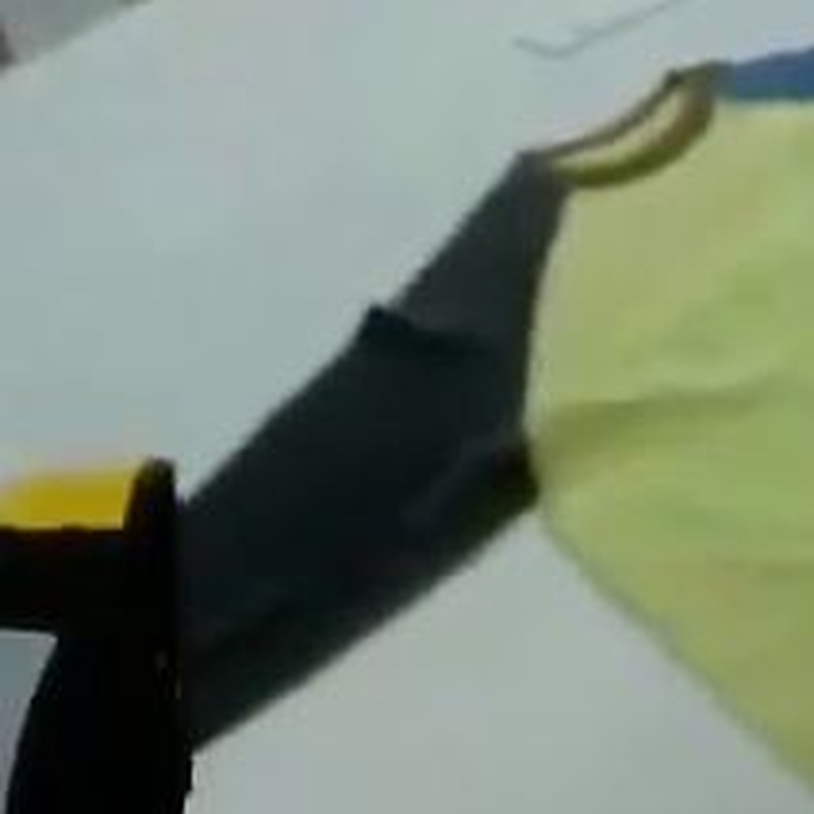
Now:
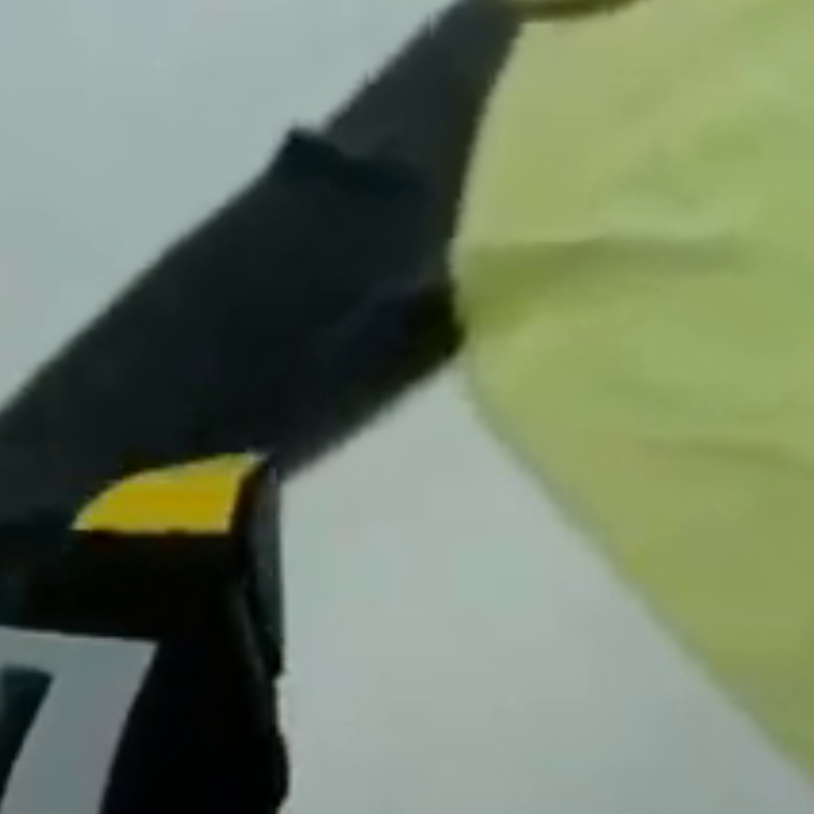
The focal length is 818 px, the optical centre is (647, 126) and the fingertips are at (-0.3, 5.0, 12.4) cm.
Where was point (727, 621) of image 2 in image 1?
[785, 710]
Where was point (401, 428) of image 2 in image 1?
[488, 571]
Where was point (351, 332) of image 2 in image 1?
[445, 491]
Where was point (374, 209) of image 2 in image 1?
[450, 375]
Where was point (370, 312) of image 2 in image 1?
[460, 472]
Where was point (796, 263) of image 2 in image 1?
out of view
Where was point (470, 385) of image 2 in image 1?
[550, 532]
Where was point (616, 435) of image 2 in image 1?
[677, 563]
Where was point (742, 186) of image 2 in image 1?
[771, 336]
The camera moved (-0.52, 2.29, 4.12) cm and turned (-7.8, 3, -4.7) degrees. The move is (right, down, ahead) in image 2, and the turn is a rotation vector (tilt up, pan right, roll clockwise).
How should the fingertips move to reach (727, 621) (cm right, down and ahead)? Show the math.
In image 1: (785, 710)
Lens distortion: too large to triangulate
Depth ~ 19.7 cm
Right of the camera ~ 2.2 cm
Down from the camera ~ 13.8 cm
Offset = (right, down, depth) - fingertips = (2.2, 13.8, 19.7) - (-0.3, 5.0, 12.4) = (2.5, 8.8, 7.3) cm
Would closing now pinch that exact spot? no
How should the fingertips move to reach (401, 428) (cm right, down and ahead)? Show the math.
In image 1: (488, 571)
Lens distortion: too large to triangulate
Depth ~ 24.8 cm
Right of the camera ~ -8.1 cm
Down from the camera ~ 9.9 cm
Offset = (right, down, depth) - fingertips = (-8.1, 9.9, 24.8) - (-0.3, 5.0, 12.4) = (-7.8, 4.9, 12.4) cm
Would closing now pinch that exact spot? no
